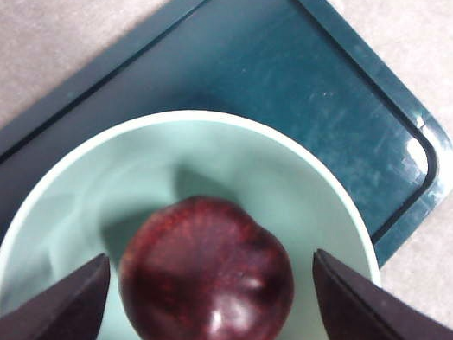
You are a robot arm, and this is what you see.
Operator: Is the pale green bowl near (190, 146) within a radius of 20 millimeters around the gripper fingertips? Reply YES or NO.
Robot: NO
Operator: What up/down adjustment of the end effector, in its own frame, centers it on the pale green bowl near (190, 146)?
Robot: Up: 25 millimeters
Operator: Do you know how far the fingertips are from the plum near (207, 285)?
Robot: Approximately 8 millimeters
